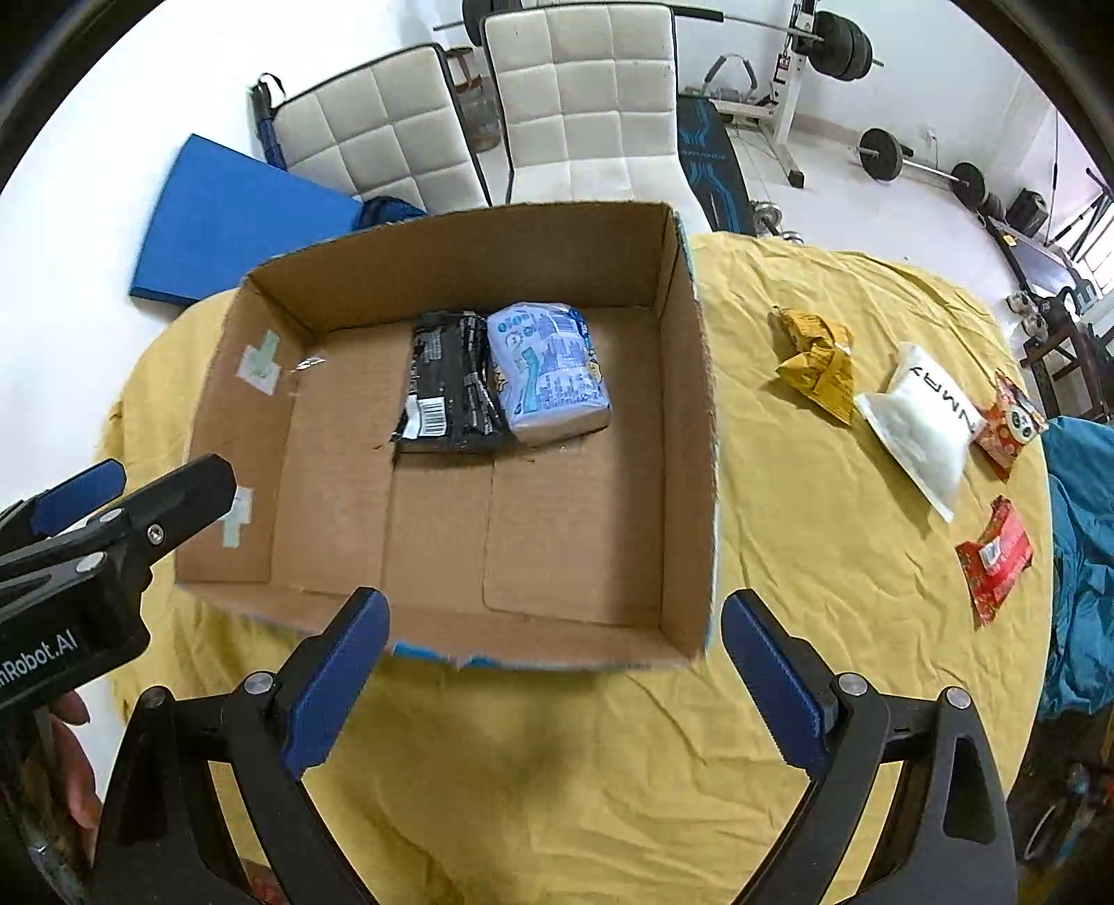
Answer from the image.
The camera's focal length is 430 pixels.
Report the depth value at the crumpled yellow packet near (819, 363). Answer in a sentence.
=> Measured from the camera, the crumpled yellow packet near (819, 363) is 267 mm away.
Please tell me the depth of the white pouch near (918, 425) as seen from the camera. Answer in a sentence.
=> The estimated depth of the white pouch near (918, 425) from the camera is 241 mm.
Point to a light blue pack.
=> (547, 368)
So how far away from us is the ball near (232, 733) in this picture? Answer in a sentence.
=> I can't see the ball here.
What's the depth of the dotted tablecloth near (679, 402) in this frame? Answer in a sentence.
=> I can't see the dotted tablecloth here.
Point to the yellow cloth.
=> (800, 523)
